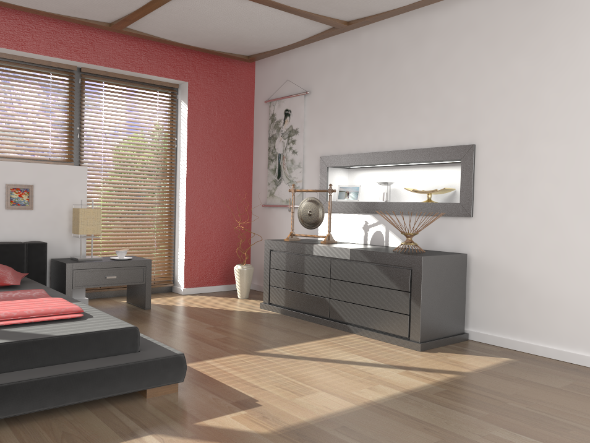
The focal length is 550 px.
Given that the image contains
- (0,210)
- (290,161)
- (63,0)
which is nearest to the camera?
(63,0)

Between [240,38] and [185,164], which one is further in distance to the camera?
[185,164]

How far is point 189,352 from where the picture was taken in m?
3.32

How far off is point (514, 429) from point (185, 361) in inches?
58.6

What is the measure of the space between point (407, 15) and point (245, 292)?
2.85m

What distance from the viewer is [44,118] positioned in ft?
15.5

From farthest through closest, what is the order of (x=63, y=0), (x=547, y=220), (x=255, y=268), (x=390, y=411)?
(x=255, y=268)
(x=63, y=0)
(x=547, y=220)
(x=390, y=411)

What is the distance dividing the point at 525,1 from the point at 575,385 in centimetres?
239

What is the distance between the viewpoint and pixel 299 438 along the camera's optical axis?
214 centimetres

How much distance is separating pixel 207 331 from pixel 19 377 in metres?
1.76

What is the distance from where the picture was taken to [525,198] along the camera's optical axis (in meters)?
3.56

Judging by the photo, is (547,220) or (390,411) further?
(547,220)

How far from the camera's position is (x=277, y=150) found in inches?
219

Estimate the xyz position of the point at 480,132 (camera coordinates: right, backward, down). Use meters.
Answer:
(1.29, -3.82, -0.62)

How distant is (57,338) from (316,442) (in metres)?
1.20

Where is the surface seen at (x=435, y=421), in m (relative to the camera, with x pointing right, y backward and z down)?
(0.60, -2.35, 0.85)

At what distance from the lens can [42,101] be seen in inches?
186

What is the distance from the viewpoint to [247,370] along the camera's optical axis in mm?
3001

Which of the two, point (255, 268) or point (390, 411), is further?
point (255, 268)

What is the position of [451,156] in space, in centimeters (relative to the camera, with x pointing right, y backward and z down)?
(113, -397, -47)

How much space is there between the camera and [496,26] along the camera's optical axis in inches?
147

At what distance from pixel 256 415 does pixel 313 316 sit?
6.40 ft

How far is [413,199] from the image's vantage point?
4571mm
